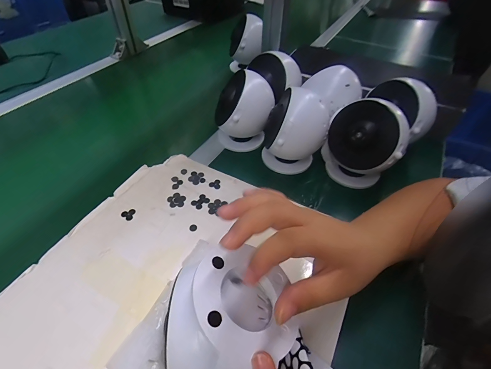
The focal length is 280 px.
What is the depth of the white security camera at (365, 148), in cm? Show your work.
Edges: (365, 97), (365, 188)
True size ≈ 13.5 cm
Apparent size = 188 − 97 = 91 px
Distance = focal length × true size ÷ apparent size = 280 × 13.5 ÷ 91 = 41.5 cm
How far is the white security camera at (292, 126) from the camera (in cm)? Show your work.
Edges: (314, 92), (274, 171)
True size ≈ 13.8 cm
Apparent size = √((314 − 274)² + (171 − 92)²) = 89 px
Distance = focal length × true size ÷ apparent size = 280 × 13.8 ÷ 89 = 43.4 cm
